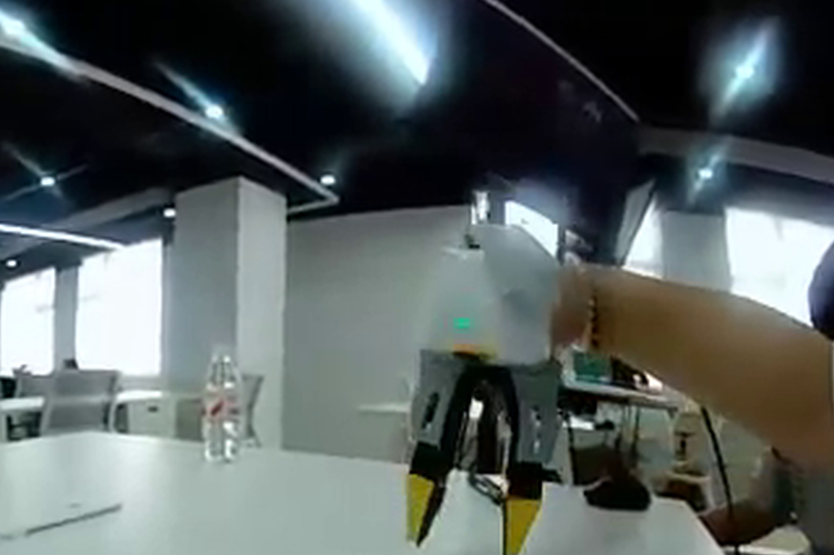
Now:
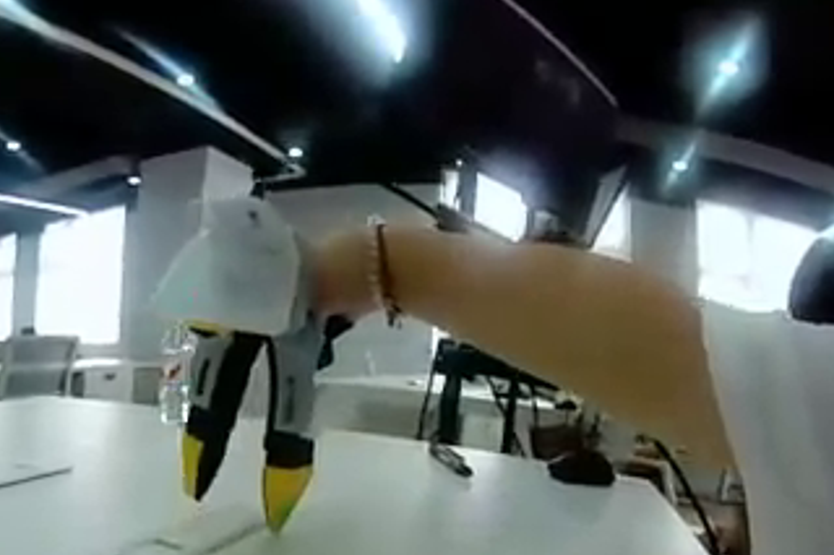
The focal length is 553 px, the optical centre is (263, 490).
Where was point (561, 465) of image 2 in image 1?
[599, 489]
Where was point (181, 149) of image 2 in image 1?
[214, 181]
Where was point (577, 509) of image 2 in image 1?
[612, 534]
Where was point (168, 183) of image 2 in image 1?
[203, 214]
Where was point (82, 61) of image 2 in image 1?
[109, 95]
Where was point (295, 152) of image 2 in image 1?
[328, 180]
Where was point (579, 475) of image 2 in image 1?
[616, 500]
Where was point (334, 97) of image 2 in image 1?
[363, 125]
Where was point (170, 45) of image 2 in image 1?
[198, 78]
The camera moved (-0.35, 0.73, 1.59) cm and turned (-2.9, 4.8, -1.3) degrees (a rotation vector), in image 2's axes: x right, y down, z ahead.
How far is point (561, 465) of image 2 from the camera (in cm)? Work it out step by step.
Same point in image 1: (599, 489)
Lens distortion: too large to triangulate
Estimated depth ≈ 60.2 cm
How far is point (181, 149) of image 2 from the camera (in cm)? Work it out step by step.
Same point in image 1: (214, 181)
Lens distortion: too large to triangulate
Estimated depth ≈ 390.0 cm
